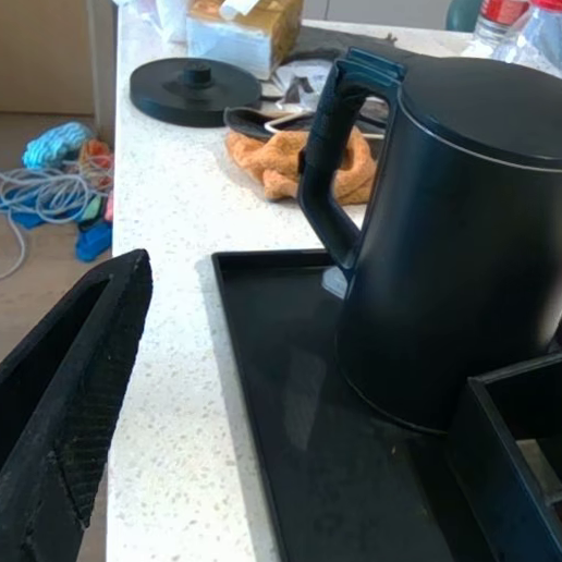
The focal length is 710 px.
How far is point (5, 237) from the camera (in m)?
1.798
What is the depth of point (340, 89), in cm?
42.1
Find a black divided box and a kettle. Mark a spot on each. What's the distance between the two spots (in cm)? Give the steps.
Black divided box: at (548, 506), depth ≈ 31.6 cm
Kettle: at (509, 163), depth ≈ 32.8 cm
Gap across the image ≈ 15.7 cm
Depth gap = 32.8 - 31.6 = 1.2 cm
Total distance = √(gap across the image² + depth gap²) = √(15.7² + 1.2²) = 15.7 cm
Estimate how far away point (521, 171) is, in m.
0.329
